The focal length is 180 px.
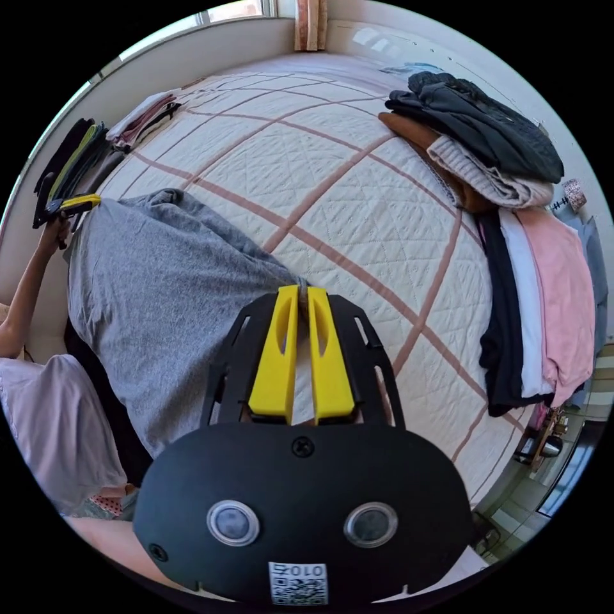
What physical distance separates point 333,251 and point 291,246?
1.85 inches

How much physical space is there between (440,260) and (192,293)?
30.7 centimetres

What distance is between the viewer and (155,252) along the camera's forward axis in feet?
0.565

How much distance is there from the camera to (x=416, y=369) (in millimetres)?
177

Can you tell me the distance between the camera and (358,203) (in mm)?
202

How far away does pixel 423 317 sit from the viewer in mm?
185

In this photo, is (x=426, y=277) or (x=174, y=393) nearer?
(x=174, y=393)

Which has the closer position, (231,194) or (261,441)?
(261,441)

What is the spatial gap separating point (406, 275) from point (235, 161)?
301mm

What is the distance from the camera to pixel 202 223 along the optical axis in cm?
18.7

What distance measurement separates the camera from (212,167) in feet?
0.676

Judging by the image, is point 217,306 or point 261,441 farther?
point 217,306

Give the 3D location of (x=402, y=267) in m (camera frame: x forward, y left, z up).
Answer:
(0.192, -0.111, 0.055)

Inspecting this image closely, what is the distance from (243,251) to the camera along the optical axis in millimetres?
184

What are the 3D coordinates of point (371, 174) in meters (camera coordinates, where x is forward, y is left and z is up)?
(0.211, -0.093, 0.206)

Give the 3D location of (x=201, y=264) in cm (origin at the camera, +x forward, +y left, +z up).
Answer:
(17.5, 11.9, 5.5)

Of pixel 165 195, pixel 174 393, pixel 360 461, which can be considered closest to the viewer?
pixel 360 461

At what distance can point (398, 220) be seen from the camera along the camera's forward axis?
0.659 feet

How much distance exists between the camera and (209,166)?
206 millimetres

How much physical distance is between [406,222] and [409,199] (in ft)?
0.164

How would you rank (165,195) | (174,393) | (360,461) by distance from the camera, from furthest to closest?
1. (165,195)
2. (174,393)
3. (360,461)

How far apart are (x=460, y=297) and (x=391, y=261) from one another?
115mm

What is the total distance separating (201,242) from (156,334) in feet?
0.399
